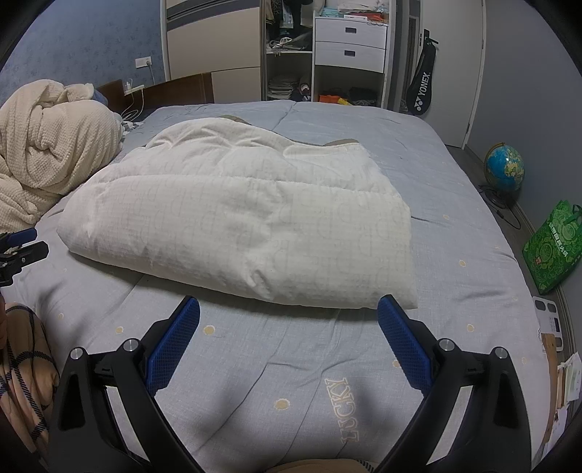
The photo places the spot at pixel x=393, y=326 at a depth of 9 cm.
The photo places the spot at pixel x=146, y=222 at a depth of 19 cm.
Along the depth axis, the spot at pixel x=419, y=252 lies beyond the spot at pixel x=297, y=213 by 7 cm.
